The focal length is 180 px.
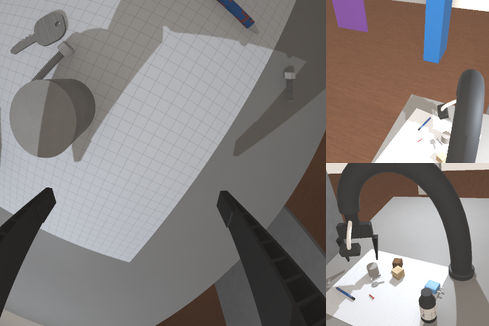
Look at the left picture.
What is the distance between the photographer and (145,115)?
0.119m

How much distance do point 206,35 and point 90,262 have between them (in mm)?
247

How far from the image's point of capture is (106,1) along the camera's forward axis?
0.082 metres

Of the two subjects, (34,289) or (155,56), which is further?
(34,289)

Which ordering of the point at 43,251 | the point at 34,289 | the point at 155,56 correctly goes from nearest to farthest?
the point at 155,56, the point at 43,251, the point at 34,289

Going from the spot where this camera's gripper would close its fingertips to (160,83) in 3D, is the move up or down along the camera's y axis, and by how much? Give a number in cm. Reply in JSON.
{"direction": "up", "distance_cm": 7.4}

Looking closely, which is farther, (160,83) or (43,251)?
(43,251)

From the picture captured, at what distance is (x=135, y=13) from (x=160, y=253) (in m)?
0.216

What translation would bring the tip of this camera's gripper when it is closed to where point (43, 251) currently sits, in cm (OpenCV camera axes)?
(-12.4, 8.6, 6.0)

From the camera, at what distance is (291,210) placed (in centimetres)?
147.2

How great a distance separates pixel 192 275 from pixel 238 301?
111.1 cm

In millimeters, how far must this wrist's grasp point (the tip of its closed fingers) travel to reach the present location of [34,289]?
318

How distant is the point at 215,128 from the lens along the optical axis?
0.128 meters

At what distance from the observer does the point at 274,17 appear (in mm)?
93

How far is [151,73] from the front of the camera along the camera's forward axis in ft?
0.353

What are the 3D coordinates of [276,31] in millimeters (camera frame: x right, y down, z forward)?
(92, -102, 99)

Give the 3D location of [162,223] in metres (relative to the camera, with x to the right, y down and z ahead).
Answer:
(0.000, 0.056, 0.163)

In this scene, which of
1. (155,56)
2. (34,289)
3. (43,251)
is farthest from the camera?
(34,289)

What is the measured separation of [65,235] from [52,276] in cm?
11.4

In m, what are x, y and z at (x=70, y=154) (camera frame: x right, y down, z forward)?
(-0.069, -0.006, 0.124)

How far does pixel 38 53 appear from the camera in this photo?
0.293 ft

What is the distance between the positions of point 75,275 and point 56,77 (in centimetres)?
23.6

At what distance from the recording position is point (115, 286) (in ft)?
0.694

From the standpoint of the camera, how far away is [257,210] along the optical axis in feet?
0.567

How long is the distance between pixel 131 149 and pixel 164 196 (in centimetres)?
4.8
